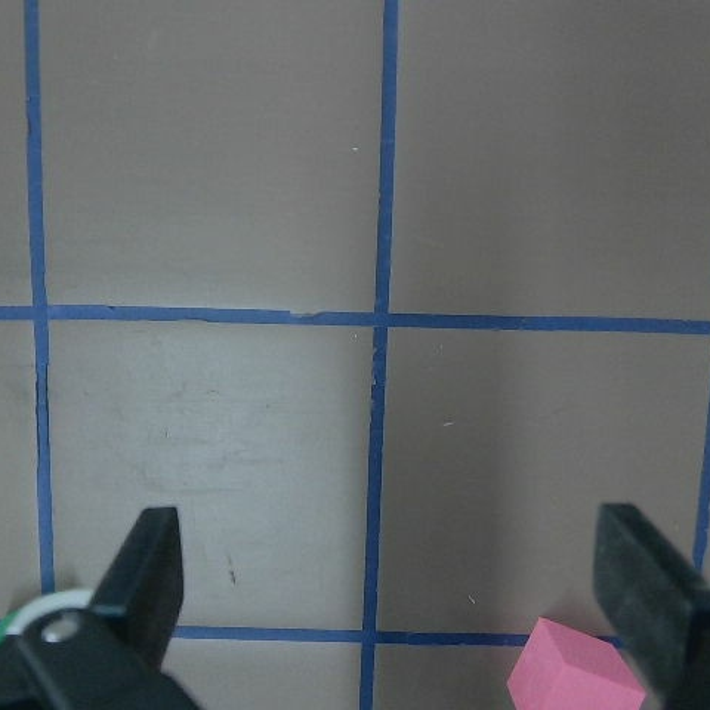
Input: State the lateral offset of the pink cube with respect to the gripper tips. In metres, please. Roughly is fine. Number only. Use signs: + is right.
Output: 0.13
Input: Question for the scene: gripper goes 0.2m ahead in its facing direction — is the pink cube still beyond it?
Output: yep
